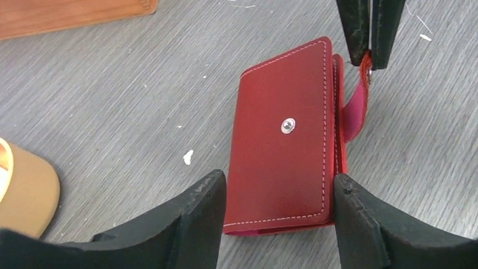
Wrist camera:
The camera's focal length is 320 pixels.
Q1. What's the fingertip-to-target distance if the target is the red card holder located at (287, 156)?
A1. 1.8 centimetres

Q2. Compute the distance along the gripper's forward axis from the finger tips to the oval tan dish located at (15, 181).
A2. 1.9 centimetres

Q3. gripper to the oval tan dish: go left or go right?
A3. Left

